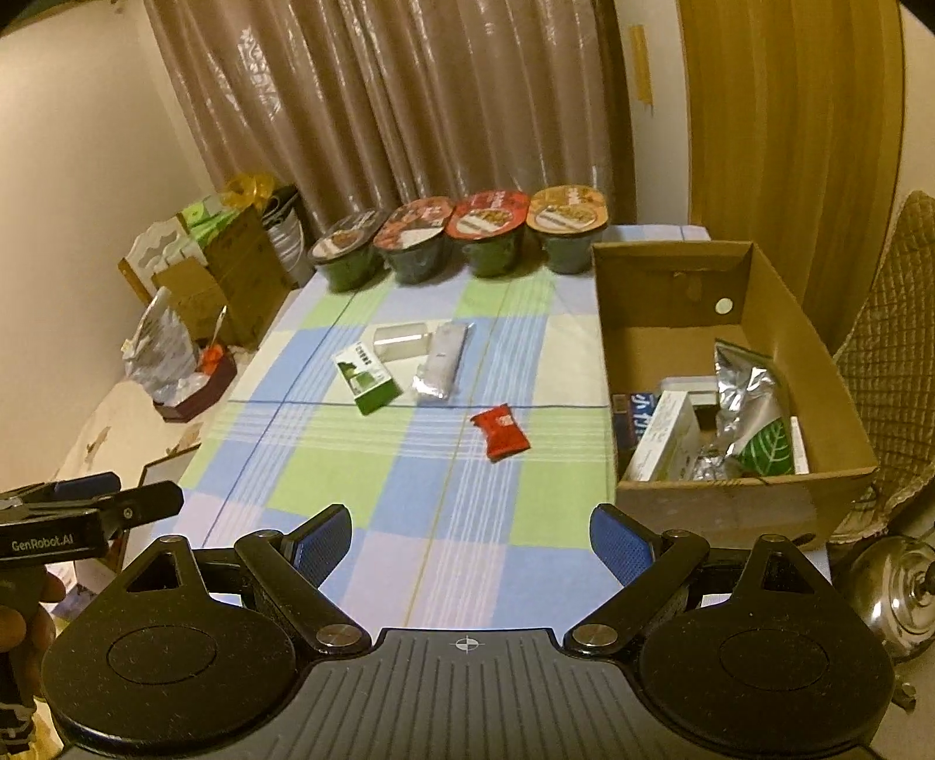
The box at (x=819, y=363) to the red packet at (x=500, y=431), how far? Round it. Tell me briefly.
It comes to 34 cm.
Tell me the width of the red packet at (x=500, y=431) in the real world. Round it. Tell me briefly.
I'd put it at 4 cm.
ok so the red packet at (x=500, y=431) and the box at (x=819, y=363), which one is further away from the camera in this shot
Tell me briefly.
Probably the red packet.
